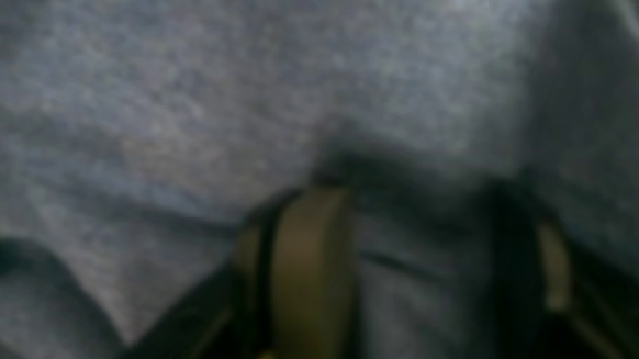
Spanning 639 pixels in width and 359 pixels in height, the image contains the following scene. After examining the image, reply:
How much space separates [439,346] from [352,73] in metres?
0.049

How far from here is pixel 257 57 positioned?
10.8cm

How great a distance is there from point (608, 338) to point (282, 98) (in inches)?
2.58

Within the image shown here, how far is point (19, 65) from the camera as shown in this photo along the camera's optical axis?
11.9cm

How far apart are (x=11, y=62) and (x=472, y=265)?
0.291 feet

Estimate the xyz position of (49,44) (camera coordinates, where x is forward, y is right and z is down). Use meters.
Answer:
(0.117, -0.045, -0.022)

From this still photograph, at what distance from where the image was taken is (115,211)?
0.403ft

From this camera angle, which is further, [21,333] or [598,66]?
[21,333]

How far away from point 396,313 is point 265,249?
30mm

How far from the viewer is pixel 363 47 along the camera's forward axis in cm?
10.0

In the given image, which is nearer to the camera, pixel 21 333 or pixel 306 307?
pixel 306 307

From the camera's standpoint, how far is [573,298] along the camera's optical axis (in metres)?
0.080

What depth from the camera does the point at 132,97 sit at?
0.114 m

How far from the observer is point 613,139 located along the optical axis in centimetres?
8.9

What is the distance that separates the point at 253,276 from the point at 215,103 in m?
0.035

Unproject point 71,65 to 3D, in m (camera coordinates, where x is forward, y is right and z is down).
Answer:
(0.116, -0.042, -0.019)

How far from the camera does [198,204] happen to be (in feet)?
0.386

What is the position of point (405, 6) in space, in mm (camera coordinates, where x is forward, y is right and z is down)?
(97, 14, -27)

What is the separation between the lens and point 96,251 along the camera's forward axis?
12.2cm
